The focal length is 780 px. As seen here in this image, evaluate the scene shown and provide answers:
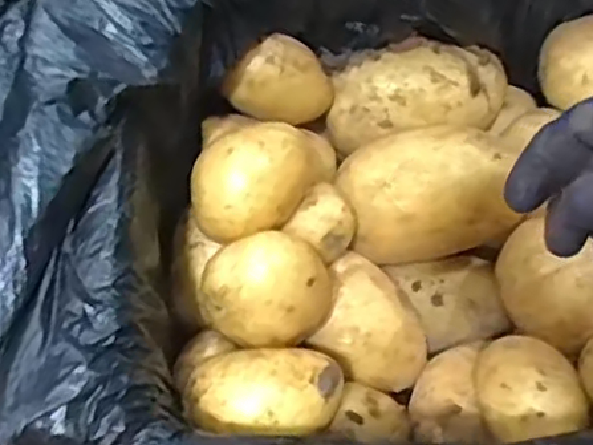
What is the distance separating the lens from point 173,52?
44.5 cm

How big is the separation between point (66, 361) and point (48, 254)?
58 millimetres

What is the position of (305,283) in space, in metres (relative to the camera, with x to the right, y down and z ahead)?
(0.005, 0.036, 0.462)

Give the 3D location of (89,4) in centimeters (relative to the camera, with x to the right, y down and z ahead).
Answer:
(-11.3, -11.9, 42.6)

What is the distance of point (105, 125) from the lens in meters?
0.416

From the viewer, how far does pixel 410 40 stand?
22.55 inches

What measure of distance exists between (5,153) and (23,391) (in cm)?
12.0

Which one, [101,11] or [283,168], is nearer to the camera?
[101,11]

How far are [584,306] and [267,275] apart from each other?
0.201 metres

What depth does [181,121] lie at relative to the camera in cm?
48.3

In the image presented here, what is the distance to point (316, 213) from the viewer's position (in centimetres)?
51.0

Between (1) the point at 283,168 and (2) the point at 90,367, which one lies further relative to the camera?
(1) the point at 283,168

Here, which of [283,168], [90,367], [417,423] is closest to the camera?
[90,367]

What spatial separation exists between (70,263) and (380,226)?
0.224 m

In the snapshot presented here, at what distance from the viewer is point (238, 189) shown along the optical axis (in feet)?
1.539

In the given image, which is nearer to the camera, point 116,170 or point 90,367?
point 90,367

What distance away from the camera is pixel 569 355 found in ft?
1.667

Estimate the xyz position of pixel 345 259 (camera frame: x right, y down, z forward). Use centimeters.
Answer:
(3.5, 2.6, 55.1)

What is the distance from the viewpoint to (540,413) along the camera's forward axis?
45.4 centimetres

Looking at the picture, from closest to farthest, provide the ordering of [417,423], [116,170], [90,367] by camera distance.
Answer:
[90,367] < [116,170] < [417,423]

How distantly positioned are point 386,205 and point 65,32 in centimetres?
23.7

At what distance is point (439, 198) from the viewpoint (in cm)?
52.4

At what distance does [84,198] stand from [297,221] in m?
0.150
